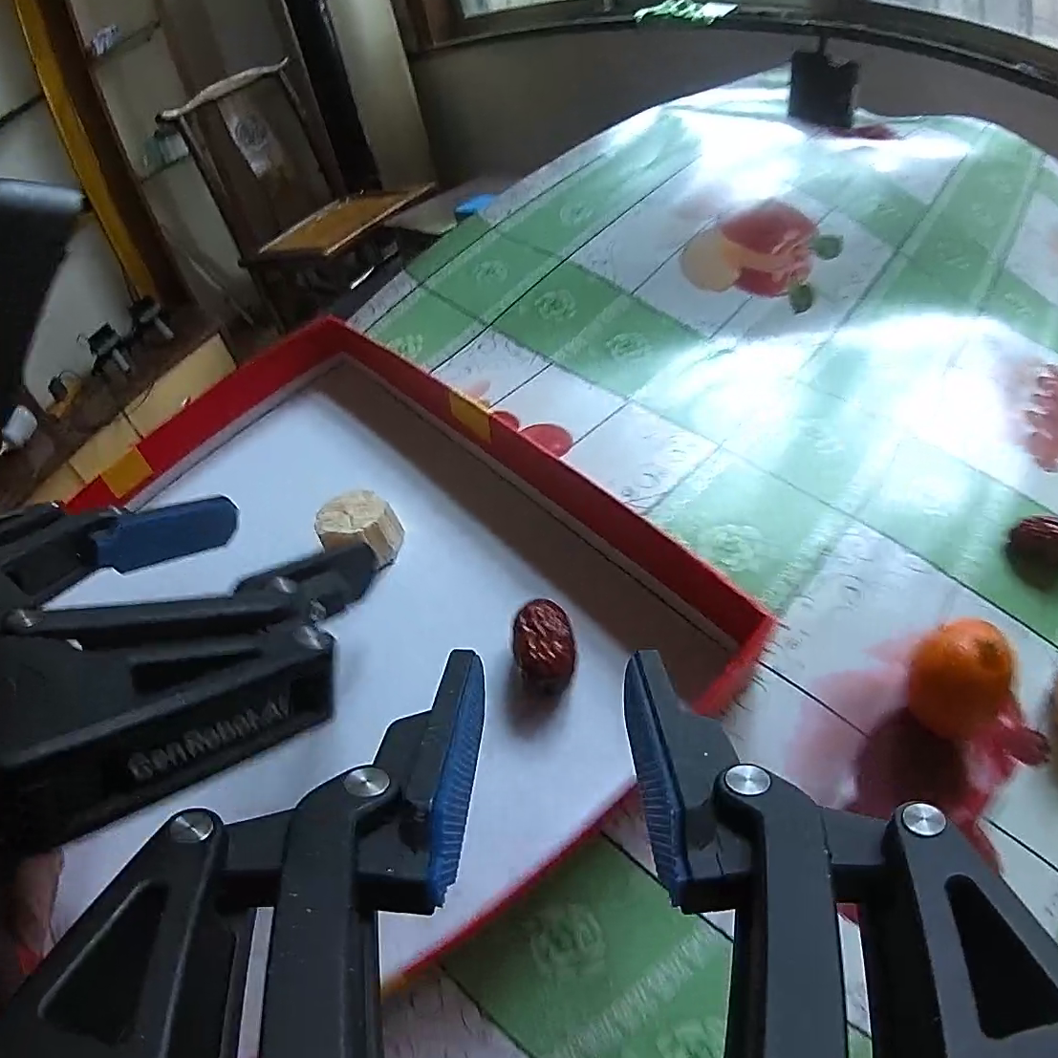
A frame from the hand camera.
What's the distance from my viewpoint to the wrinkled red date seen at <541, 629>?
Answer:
It's about 6.3 in away.
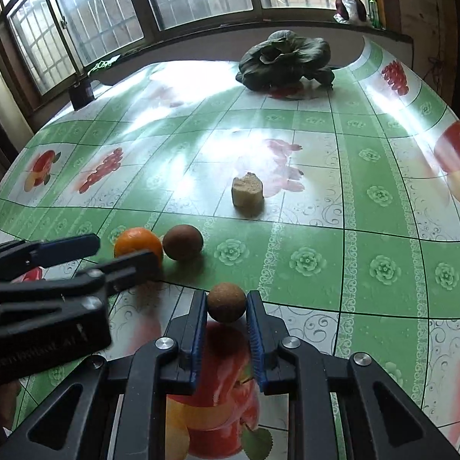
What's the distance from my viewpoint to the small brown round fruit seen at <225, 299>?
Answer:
It's about 4.4 in away.
